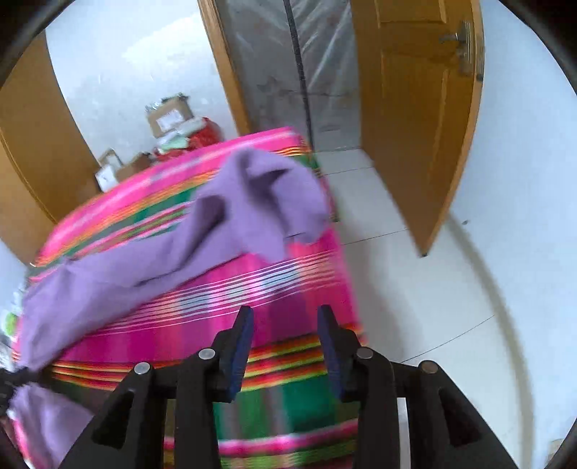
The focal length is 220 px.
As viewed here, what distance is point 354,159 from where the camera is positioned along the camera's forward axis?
4.798 feet

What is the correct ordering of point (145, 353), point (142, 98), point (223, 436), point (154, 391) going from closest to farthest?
point (154, 391)
point (223, 436)
point (145, 353)
point (142, 98)

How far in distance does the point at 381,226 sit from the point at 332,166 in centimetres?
63.1

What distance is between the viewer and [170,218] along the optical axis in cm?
24.4

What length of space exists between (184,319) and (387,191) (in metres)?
1.318

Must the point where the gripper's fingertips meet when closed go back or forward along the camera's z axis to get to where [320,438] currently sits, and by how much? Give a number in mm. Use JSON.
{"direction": "back", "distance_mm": 36}

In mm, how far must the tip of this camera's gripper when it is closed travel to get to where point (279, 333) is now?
19

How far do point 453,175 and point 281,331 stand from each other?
2.532 feet

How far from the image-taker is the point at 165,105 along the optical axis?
2.548 feet

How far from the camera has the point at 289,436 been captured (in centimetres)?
9.7

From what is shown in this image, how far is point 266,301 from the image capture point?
0.508ft

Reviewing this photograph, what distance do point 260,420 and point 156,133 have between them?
1.215 metres

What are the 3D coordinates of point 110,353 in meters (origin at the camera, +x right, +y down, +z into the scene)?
(-0.167, 0.096, 0.145)

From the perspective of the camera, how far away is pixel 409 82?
604 mm

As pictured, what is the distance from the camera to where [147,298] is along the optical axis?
0.571 ft

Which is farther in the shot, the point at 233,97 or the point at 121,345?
the point at 233,97

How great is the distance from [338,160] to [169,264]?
5.087 feet

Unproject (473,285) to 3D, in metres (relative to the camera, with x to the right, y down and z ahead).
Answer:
(0.866, 0.150, 0.746)

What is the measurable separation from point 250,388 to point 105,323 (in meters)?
0.172

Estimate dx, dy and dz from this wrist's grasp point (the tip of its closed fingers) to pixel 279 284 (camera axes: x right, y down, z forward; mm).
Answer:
(-6, -14, 32)

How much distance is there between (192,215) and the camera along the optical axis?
180mm

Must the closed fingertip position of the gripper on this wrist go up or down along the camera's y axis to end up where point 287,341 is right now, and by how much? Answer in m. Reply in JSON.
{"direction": "down", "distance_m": 0.020}

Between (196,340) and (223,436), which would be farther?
(196,340)

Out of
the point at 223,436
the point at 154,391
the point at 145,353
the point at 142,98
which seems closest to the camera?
the point at 154,391

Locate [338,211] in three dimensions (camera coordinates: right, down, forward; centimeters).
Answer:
(28.5, -22.6, 117.8)

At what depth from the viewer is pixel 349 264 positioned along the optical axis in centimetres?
96.8

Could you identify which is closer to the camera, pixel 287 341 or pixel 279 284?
pixel 287 341
